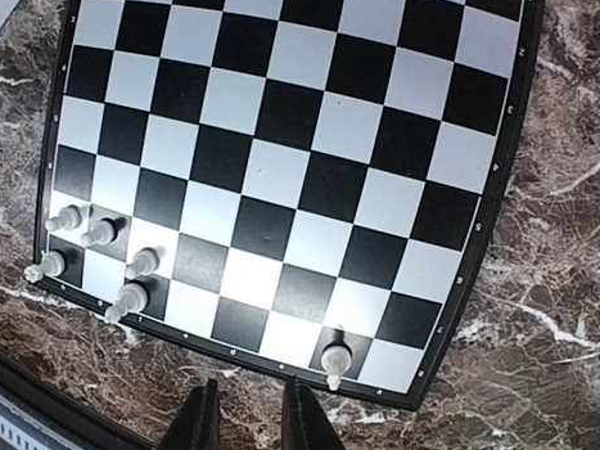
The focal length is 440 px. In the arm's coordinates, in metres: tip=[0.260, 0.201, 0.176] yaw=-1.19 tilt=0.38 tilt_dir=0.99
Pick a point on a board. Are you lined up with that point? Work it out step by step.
Board: pixel (287, 115)
Going straight down, the gripper lands at: (312, 237)
Offset right in the image ≈ -0.014 m
Offset up in the image ≈ 0.066 m
Image right, in the arm's axes = (cos(yaw), sin(yaw)) = (cos(-1.19), sin(-1.19)) = (0.372, -0.928)
Image up, in the arm's axes = (-sin(yaw), cos(yaw)) = (0.928, 0.372)
Move = offset right · image right + offset up · image up = -0.014 · (0.372, -0.928) + 0.066 · (0.928, 0.372) = (0.056, 0.038) m
Target = tip + move = (0.260, 0.201) + (0.056, 0.038) = (0.316, 0.239) m
Length of the move = √(0.056² + 0.038²) = 0.068 m
Lined up (within 0.02 m)? 0.068 ≥ 0.02, so no
